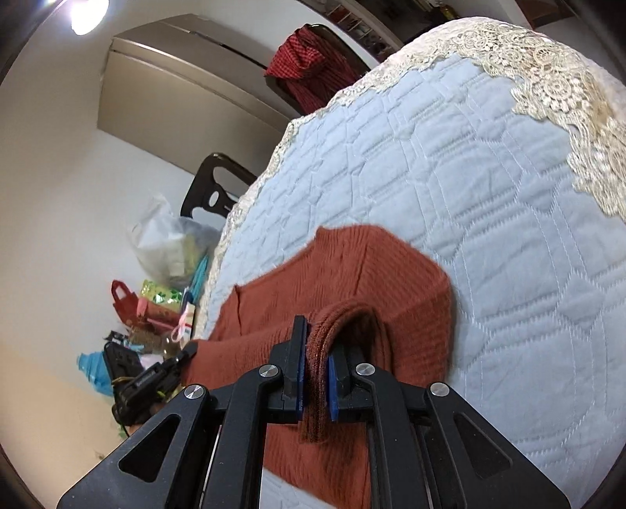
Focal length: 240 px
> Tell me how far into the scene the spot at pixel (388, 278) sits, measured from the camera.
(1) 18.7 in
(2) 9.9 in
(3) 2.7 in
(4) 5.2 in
4
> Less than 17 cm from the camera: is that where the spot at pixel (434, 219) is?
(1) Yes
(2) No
1
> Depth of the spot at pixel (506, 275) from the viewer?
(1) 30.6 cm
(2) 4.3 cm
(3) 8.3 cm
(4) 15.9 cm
3
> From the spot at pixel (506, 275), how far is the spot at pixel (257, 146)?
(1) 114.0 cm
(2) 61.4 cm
1
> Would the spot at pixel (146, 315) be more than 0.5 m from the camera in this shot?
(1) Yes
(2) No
1
